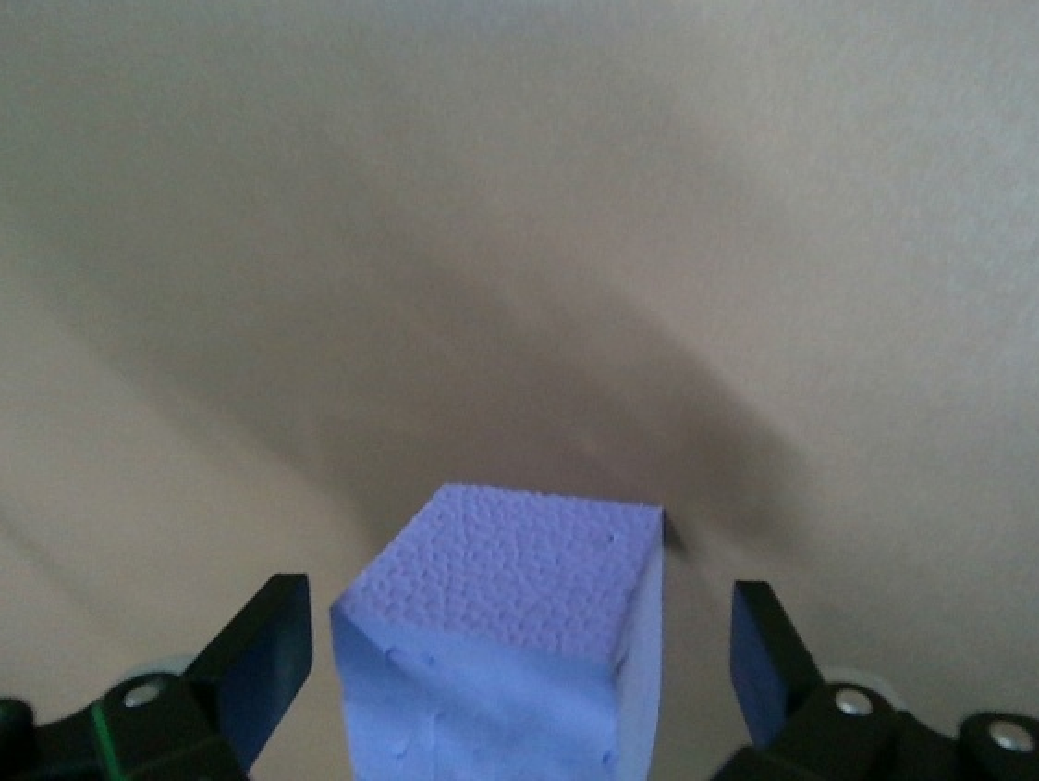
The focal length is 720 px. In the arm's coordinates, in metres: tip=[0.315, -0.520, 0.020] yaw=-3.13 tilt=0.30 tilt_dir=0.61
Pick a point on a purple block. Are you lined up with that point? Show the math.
Purple block: pixel (498, 633)
Going straight down, the gripper lands at: (522, 616)
Gap right in the image ≈ 0.006 m, ignoring height (the point only appears left of the landing spot because of the viewpoint)
Gap up in the image ≈ 0.018 m, ignoring height (the point only appears below the landing spot because of the viewpoint)
Image right, in the arm's axes = (cos(yaw), sin(yaw)) = (cos(-3.13), sin(-3.13)) = (-1.000, -0.012)
Image up, in the arm's axes = (-sin(yaw), cos(yaw)) = (0.012, -1.000)
Move = gap right * image right + gap up * image up = 0.006 * (-1.000, -0.012) + 0.018 * (0.012, -1.000) = (-0.006, -0.018) m
Goal = tip + move = (0.315, -0.520) + (-0.006, -0.018) = (0.309, -0.538) m
Length of the move = sqrt((-0.006)^2 + (-0.018)^2) = 0.019 m
Lined up (within 0.02 m)? 0.019 < 0.02, so yes
